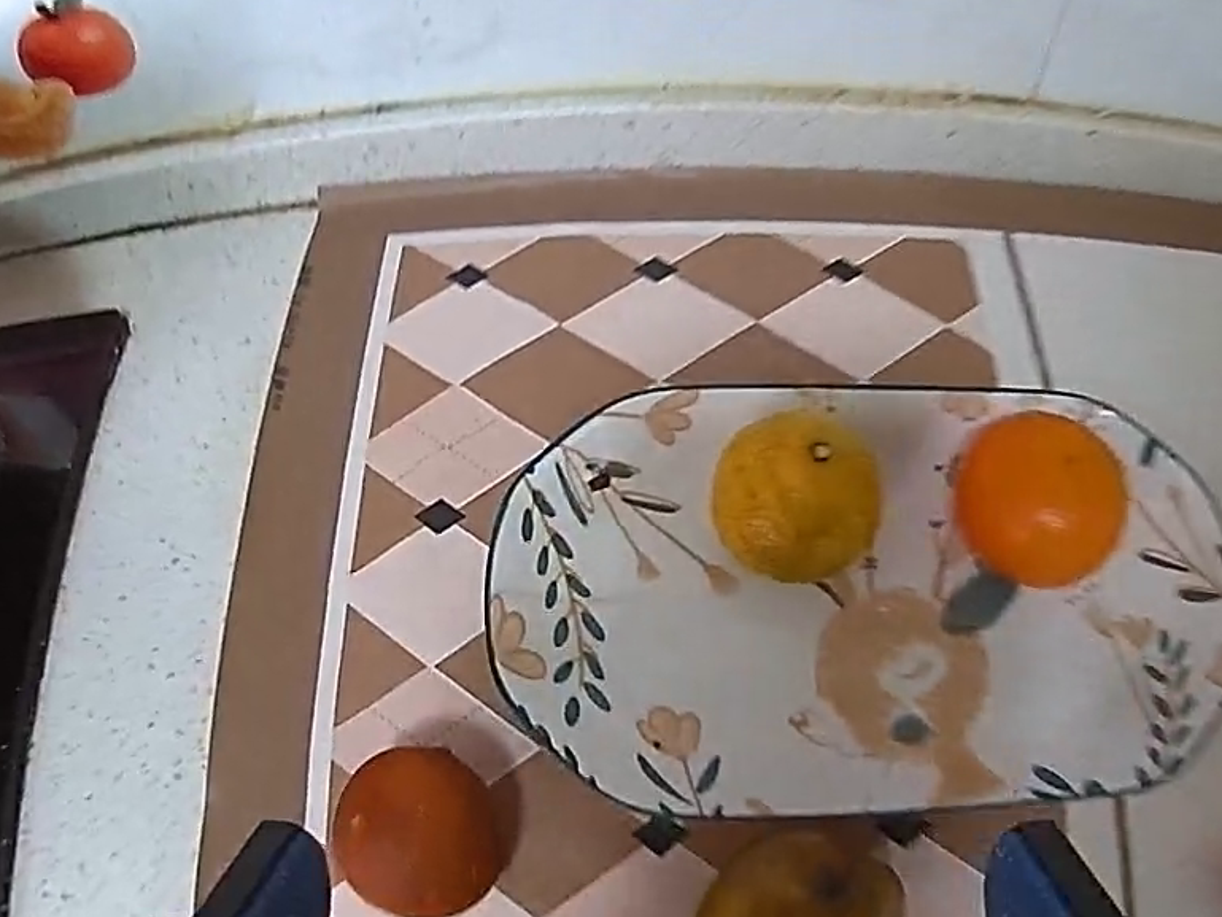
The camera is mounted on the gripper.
1. If the lemon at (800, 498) were pushed to the left in the image, would it end up nearer the photo's centre?
yes
2. When resizing the outline of the lemon to match the floral plate at (693, 685), would a scale factor above 1 be an error?
no
3. Which way should I slide the picture under the crop box to centre the lemon, left or right?
left
4. On a crowded shelf, which would be easier to squeeze into a gap, the floral plate at (693, 685) or the lemon?
the lemon
